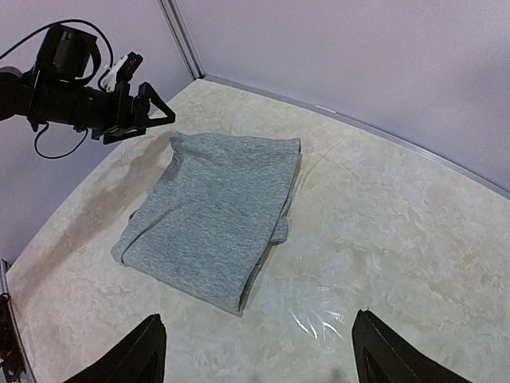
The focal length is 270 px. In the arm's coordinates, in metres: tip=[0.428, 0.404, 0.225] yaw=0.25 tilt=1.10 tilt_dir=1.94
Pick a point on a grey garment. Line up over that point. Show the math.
Grey garment: pixel (201, 233)
Where the gripper would land: (304, 353)
Error right in the image ≈ -0.128 m
Error up in the image ≈ 0.165 m
Image right, in the arm's axes = (cos(yaw), sin(yaw)) = (cos(0.25), sin(0.25)) = (0.969, 0.247)
Image up, in the arm's axes = (-sin(yaw), cos(yaw)) = (-0.247, 0.969)
Move = error right × image right + error up × image up = -0.128 × (0.969, 0.247) + 0.165 × (-0.247, 0.969) = (-0.165, 0.128) m
New position = tip + move = (0.428, 0.404) + (-0.165, 0.128) = (0.263, 0.532) m
Length of the move = √((-0.165)² + 0.128²) = 0.209 m
Lined up to begin with (within 0.02 m)? 0.209 ≥ 0.02, so no
